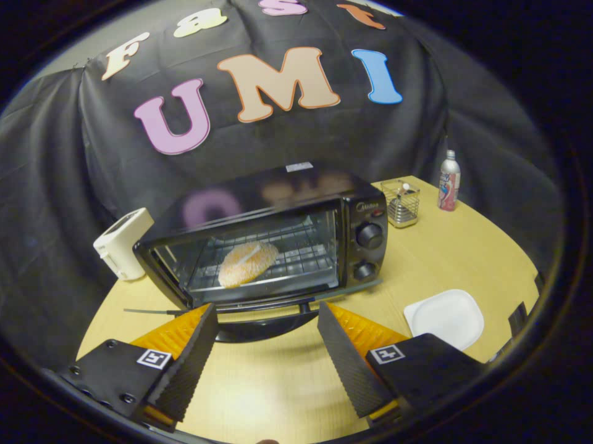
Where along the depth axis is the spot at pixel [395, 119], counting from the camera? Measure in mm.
around 615 mm
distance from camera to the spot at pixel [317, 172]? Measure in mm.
around 325 mm
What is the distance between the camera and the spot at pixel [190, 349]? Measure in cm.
around 7.0 cm
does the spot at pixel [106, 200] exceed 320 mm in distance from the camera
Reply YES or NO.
YES
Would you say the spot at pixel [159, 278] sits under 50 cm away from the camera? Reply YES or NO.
YES
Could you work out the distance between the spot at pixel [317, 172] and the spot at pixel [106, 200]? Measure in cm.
around 95.3 cm
